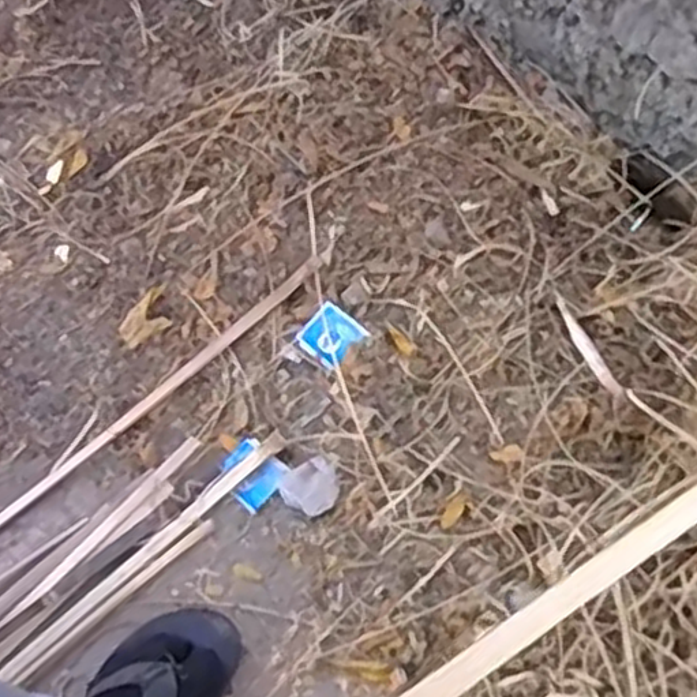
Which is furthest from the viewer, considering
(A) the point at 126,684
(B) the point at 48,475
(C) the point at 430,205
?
(C) the point at 430,205

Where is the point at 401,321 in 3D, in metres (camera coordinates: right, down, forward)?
(0.057, -0.029, 0.995)

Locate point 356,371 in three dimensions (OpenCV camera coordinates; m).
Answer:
(0.008, 0.024, 0.983)

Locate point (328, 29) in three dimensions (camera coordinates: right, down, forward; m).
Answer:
(-0.026, -0.398, 1.145)

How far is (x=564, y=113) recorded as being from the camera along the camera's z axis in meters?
1.102

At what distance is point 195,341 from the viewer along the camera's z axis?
1.018m

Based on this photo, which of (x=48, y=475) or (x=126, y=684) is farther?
(x=48, y=475)

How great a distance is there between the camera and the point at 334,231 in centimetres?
105.2

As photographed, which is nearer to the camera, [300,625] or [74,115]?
[300,625]

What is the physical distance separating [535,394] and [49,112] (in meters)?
0.705

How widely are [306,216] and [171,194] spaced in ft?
0.555

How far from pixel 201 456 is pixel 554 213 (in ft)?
1.541

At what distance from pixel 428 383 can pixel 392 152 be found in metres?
0.300

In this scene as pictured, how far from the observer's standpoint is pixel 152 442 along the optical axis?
0.974 meters

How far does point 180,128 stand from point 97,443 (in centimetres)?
40.7

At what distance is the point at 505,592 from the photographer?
2.788ft

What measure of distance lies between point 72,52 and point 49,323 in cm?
38.1

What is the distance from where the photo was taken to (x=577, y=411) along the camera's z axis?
90.6cm

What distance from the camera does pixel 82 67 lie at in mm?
1176

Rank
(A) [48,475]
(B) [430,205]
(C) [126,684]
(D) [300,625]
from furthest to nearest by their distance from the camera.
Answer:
(B) [430,205] > (A) [48,475] > (D) [300,625] > (C) [126,684]

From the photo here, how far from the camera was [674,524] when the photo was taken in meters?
0.405

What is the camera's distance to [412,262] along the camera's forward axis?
1019mm

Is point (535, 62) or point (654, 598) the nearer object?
point (654, 598)
